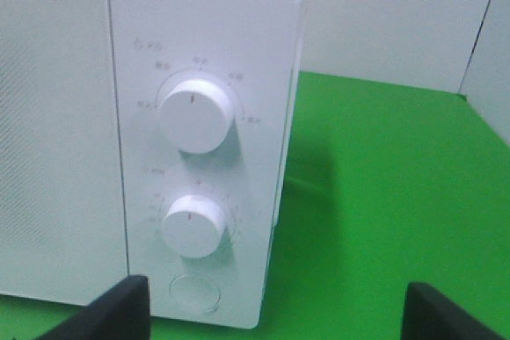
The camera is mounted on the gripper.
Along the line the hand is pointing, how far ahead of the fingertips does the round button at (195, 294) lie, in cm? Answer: 16.2 cm
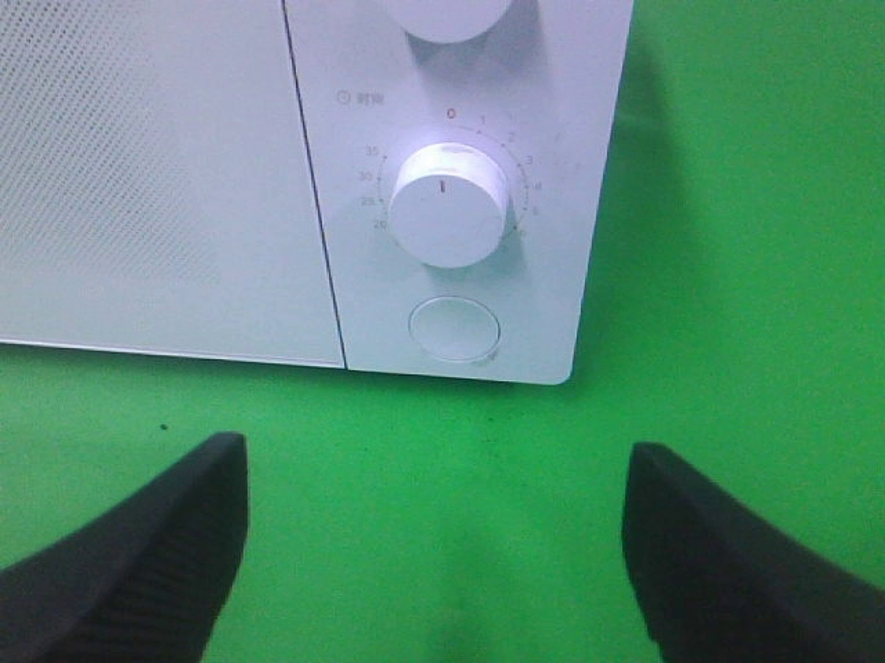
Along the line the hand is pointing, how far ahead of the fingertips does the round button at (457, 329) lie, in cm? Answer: 14.2 cm
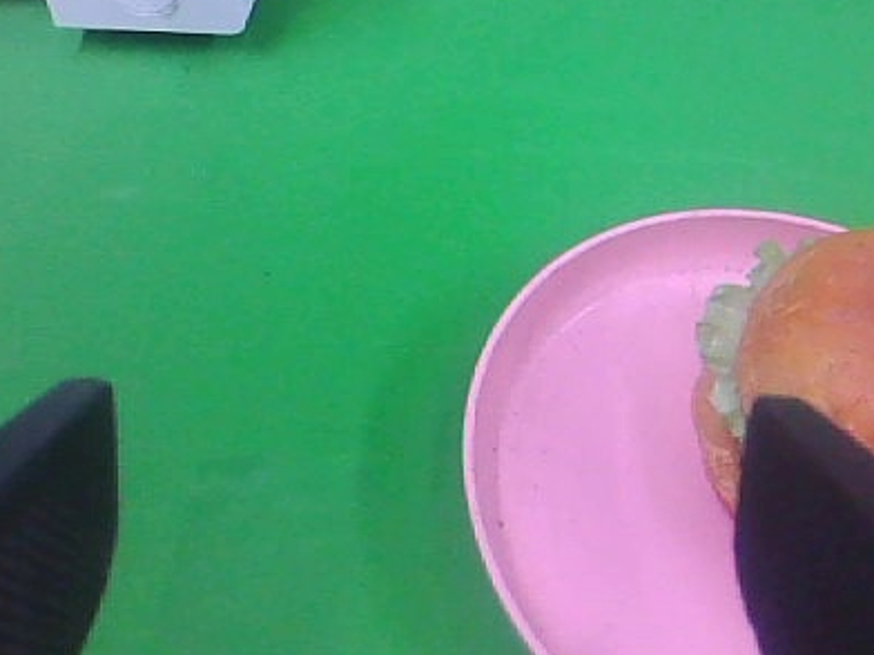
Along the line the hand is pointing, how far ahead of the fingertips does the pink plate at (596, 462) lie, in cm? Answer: 21.9 cm
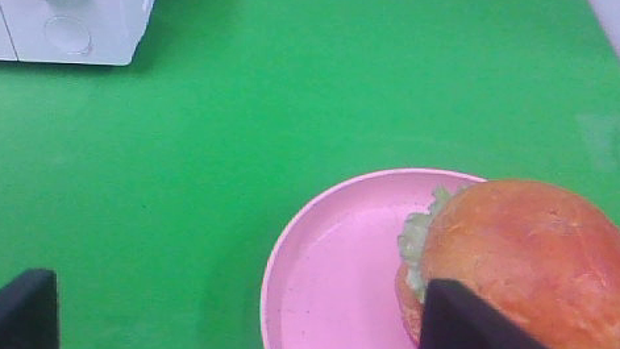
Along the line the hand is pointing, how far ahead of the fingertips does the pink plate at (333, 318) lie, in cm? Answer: 21.8 cm
